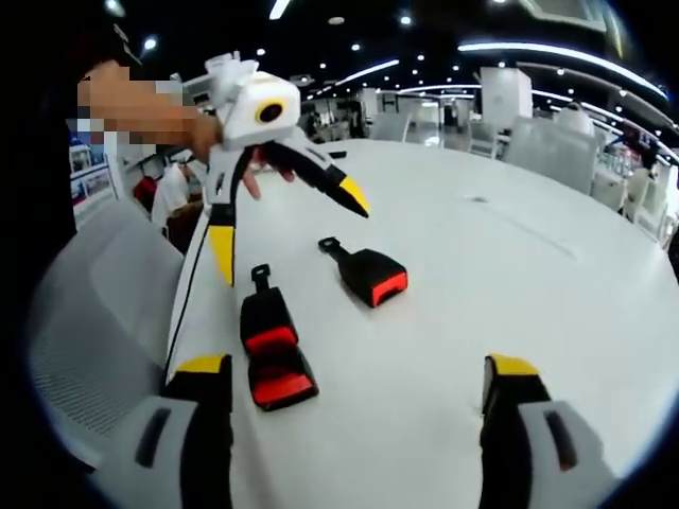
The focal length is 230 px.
1. Which one is closer up, the surface at <279, 141> or the surface at <386, 89>?
The surface at <279, 141>
2. Which one is closer up, the surface at <193, 124> or the surface at <185, 279>?
The surface at <193, 124>
3. Which one is closer up, the surface at <333, 242> or the surface at <435, 134>?
The surface at <333, 242>
